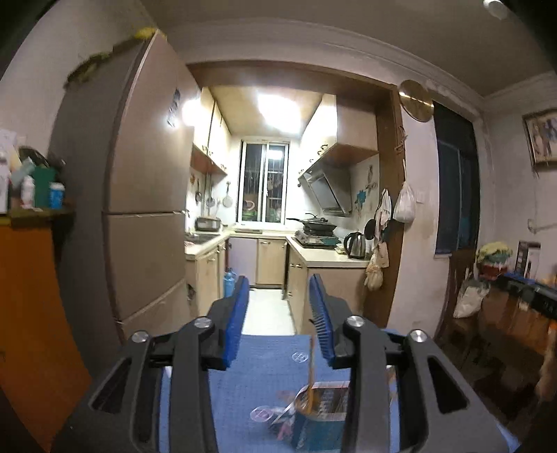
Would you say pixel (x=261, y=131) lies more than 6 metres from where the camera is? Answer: no
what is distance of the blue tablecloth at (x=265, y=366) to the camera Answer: Its depth is about 0.49 metres.
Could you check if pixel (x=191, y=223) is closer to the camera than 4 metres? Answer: yes
